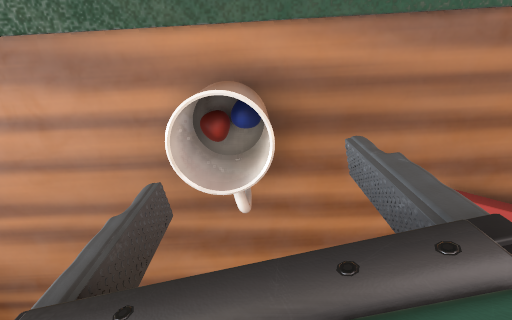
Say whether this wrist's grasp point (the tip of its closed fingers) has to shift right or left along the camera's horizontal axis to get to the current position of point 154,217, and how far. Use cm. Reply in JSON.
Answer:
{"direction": "left", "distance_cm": 5.4}

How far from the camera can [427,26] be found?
0.311m

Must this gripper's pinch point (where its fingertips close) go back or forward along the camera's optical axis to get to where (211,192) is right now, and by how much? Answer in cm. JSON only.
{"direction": "forward", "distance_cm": 8.1}

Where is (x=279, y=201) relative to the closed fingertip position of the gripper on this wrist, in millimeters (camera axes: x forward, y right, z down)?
(192, 29, 39)

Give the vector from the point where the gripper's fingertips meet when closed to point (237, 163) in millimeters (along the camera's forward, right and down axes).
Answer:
(138, -19, -8)

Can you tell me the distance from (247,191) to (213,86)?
0.379ft

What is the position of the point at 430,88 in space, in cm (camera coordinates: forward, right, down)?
(33.2, 18.8, -7.7)

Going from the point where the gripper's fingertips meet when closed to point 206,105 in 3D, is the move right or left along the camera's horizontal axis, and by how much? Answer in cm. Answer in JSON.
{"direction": "left", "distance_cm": 5.3}

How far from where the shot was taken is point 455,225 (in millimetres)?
70

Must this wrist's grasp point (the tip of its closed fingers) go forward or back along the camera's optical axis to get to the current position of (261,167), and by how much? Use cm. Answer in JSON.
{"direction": "forward", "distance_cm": 8.2}

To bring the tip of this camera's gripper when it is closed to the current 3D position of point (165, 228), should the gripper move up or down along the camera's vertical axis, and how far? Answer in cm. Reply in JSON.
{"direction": "down", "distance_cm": 2.8}

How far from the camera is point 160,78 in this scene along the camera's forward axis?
0.327 m

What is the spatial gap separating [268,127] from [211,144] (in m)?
0.116

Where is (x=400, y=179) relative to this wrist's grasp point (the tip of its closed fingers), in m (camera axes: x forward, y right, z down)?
(-0.069, 0.055, -0.004)

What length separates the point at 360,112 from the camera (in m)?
0.340

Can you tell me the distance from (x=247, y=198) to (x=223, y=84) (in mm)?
113

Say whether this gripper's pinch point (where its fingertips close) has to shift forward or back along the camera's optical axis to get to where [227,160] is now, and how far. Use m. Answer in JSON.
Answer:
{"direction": "forward", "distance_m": 0.150}

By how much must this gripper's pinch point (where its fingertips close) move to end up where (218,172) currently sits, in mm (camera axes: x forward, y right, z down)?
(118, -37, 1)

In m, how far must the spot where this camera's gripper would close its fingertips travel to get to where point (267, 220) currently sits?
0.211

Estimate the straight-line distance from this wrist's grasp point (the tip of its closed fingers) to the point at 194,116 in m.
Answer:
0.174
